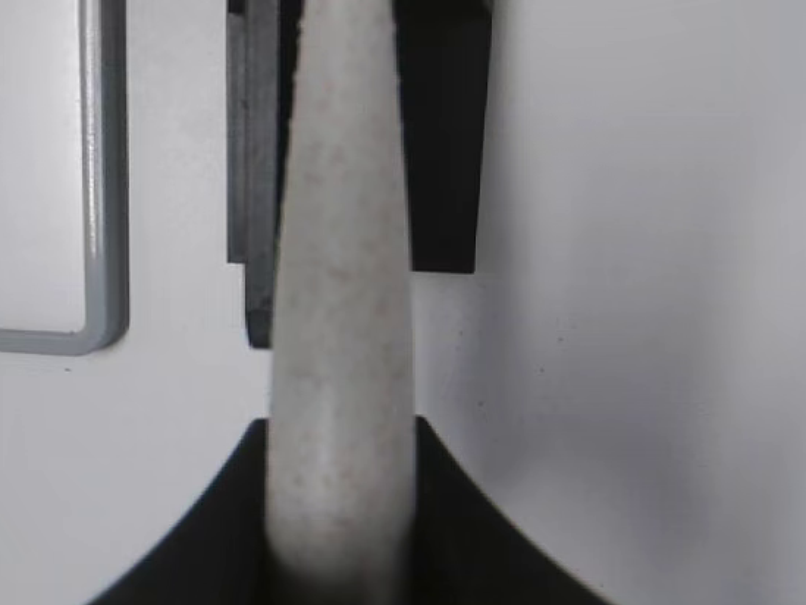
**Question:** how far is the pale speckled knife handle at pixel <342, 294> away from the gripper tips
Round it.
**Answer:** The distance separating the pale speckled knife handle at pixel <342, 294> from the fingertips is 5 cm.

